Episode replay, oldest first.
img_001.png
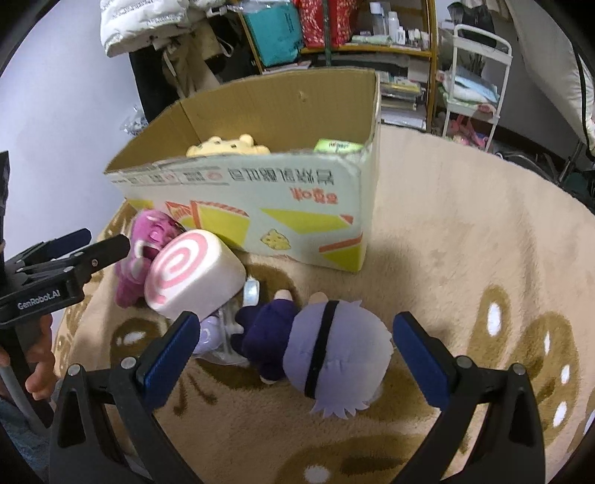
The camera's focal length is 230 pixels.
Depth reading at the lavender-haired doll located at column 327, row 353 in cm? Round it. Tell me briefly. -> The depth is 11 centimetres.
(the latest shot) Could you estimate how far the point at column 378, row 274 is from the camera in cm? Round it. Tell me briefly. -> Its depth is about 18 centimetres.
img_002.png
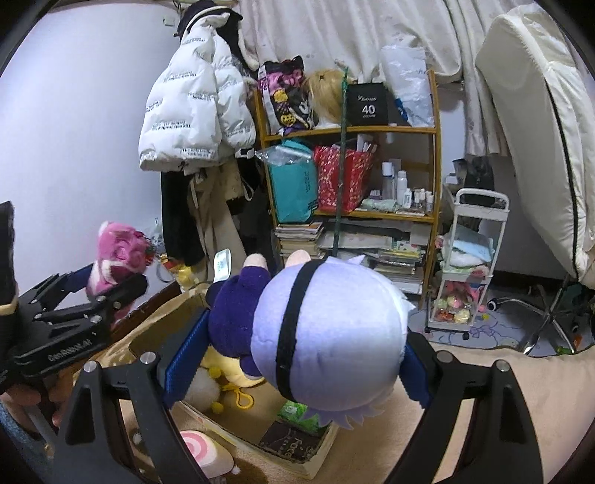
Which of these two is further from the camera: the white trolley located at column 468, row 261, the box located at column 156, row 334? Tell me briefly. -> the white trolley
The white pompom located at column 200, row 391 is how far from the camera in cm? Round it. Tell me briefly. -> It's about 22 centimetres away.
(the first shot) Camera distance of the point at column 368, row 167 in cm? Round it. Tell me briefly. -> 10 centimetres.
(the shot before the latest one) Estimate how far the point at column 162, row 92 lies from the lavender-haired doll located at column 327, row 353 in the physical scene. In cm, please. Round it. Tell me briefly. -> Estimated: 104 centimetres.
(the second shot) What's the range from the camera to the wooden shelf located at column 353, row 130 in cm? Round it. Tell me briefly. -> The depth is 72 centimetres.
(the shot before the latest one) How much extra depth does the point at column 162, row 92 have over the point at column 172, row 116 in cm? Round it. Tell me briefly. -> 43 centimetres.
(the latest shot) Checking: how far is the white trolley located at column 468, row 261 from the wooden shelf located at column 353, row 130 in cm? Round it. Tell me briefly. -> Straight line: 60 centimetres.
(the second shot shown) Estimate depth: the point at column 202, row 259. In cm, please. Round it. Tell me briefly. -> It's 104 centimetres away.
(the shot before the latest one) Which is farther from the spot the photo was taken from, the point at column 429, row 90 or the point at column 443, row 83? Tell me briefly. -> The point at column 429, row 90 is more distant.
